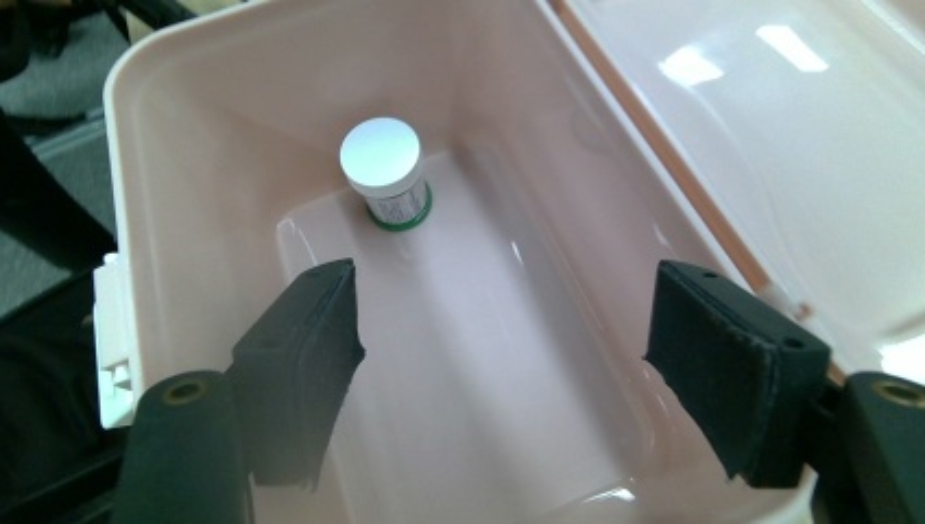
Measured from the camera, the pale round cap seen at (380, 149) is 232 mm away.
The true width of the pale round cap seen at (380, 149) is 38 mm.
